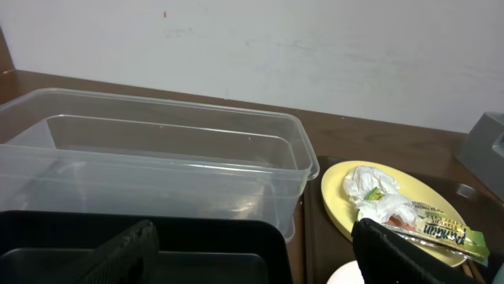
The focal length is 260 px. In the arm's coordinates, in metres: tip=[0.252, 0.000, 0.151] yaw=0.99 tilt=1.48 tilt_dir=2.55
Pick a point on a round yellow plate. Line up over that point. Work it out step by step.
Round yellow plate: at (340, 208)
Going straight down, the gripper lands: below the picture
Offset right in the picture ≈ 0.143 m
Offset up in the picture ≈ 0.183 m
Picture right, in the arm's axes = (cos(yaw), sin(yaw)) = (cos(0.99), sin(0.99)) = (0.549, 0.836)
Picture up, in the arm's axes = (-sin(yaw), cos(yaw)) = (-0.836, 0.549)
Move = offset right × picture right + offset up × picture up = 0.143 × (0.549, 0.836) + 0.183 × (-0.836, 0.549) = (-0.074, 0.220) m
Goal = tip + move = (0.252, 0.000) + (-0.074, 0.220) = (0.178, 0.220) m
Length of the move = √((-0.074)² + 0.220²) = 0.232 m
Lined up already (within 0.02 m)? 0.232 ≥ 0.02, so no
